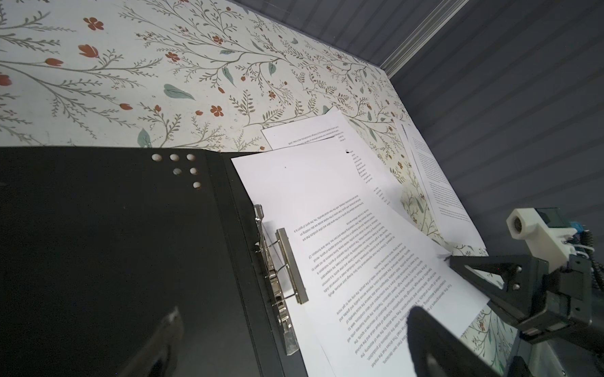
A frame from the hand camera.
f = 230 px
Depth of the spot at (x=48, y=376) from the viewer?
12.3 centimetres
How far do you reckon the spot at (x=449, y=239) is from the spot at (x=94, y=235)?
57.2 centimetres
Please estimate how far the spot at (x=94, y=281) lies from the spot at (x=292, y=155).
23.8 centimetres
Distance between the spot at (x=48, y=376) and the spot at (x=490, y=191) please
81.1 centimetres
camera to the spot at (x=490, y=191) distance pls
61.7 centimetres
